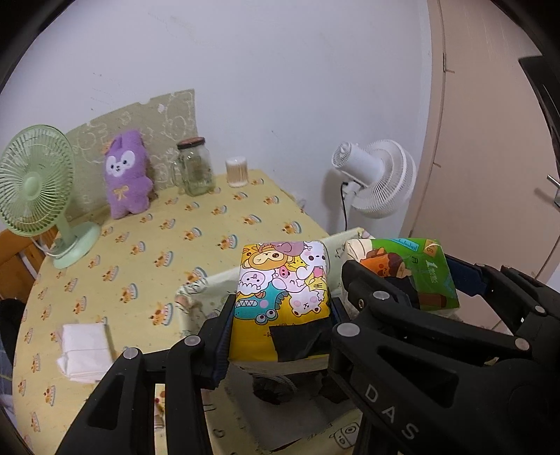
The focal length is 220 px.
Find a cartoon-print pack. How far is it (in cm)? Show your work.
Pixel: (282, 288)
Edge pixels: (236, 301), (328, 301)
Apparent size = 328 - 236 = 92 px
Real size: about 4.6 cm
Depth = focal length * real size / apparent size = 220 * 4.6 / 92 = 11.0 cm
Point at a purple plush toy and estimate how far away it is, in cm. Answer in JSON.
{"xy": [127, 183], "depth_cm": 41.1}
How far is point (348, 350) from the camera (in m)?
0.058
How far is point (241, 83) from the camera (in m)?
0.475
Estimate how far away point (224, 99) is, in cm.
48.9
